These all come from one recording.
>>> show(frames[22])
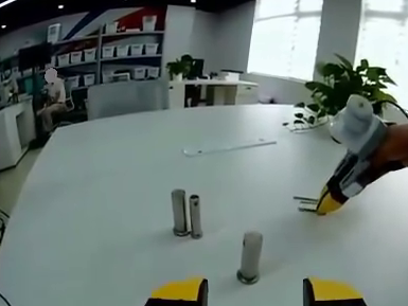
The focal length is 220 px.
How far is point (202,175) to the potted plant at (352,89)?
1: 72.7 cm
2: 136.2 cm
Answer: 1
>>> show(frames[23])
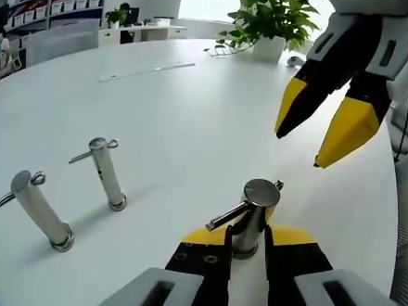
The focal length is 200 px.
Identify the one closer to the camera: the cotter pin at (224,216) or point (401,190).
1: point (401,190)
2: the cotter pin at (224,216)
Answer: 2
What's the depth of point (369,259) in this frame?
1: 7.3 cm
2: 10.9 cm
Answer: 2
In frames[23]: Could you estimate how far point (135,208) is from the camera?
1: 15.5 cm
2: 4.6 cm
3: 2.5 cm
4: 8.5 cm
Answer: 1
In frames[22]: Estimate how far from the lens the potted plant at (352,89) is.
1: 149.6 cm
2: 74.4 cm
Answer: 2
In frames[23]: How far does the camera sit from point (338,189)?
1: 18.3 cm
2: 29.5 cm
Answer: 1
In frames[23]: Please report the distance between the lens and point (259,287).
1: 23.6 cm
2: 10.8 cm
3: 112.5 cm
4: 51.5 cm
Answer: 2
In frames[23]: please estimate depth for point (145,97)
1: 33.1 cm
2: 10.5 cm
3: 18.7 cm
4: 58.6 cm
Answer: 1
